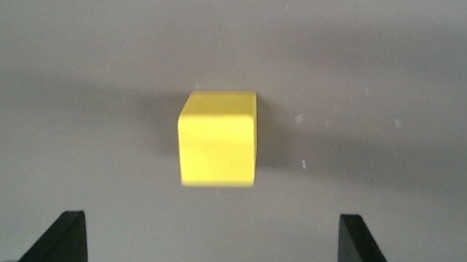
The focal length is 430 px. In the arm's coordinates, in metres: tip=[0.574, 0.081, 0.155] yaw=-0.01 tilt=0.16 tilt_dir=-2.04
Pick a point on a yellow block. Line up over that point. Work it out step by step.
Yellow block: at (216, 121)
Going straight down, the gripper lands at: (238, 116)
Gap right in the picture ~ -0.014 m
Gap up in the picture ~ -0.002 m
Picture right, in the arm's axes = (cos(yaw), sin(yaw)) = (cos(-0.01), sin(-0.01)) = (1.000, -0.010)
Picture up, in the arm's axes = (-sin(yaw), cos(yaw)) = (0.010, 1.000)
Move = gap right * picture right + gap up * picture up = -0.014 * (1.000, -0.010) + (-0.002) * (0.010, 1.000) = (-0.014, -0.002) m
Target = tip + move = (0.574, 0.081) + (-0.014, -0.002) = (0.560, 0.079) m
Distance to move = sqrt((-0.014)**2 + (-0.002)**2) = 0.014 m
Lined up already (within 0.02 m)? 0.014 < 0.02, so yes
